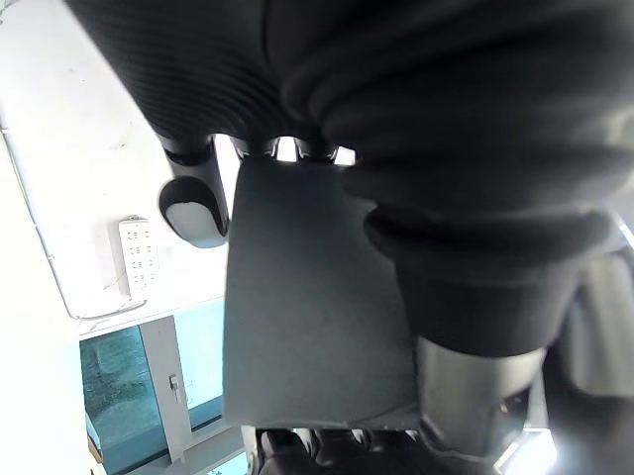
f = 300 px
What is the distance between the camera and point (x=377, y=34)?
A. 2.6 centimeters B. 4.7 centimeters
B.
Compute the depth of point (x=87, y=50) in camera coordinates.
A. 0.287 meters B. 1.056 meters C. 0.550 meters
C.
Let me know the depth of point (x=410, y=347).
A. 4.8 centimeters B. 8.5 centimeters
B.
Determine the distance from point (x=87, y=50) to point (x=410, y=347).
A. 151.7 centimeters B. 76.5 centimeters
B.
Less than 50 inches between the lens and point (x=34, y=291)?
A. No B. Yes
B.
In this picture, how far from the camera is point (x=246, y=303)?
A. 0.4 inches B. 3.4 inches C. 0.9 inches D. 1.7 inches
B.
